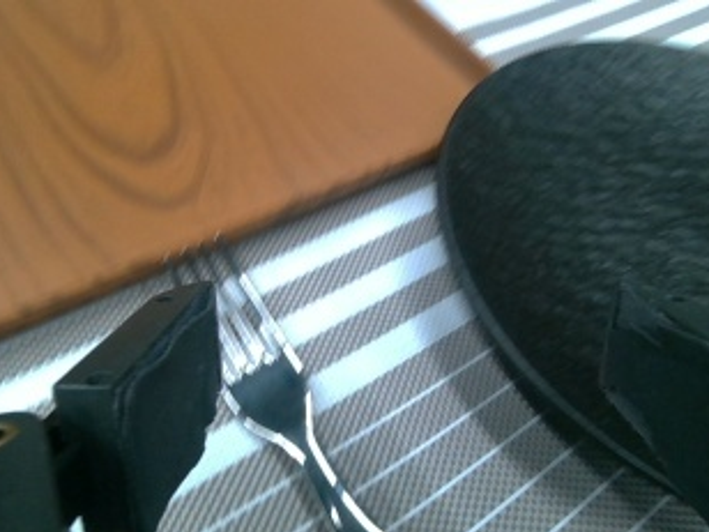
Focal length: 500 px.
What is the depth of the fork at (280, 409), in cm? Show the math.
Real size ≈ 2.0 cm
Endpoints: (247, 427), (308, 395)
Apparent size = √((308 - 247)² + (427 - 395)²) = 69 px
Depth = focal length × real size / apparent size = 500 × 2.0 / 69 = 14.5 cm
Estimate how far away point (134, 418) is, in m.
0.07
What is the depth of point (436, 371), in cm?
16.0
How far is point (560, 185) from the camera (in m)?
0.19
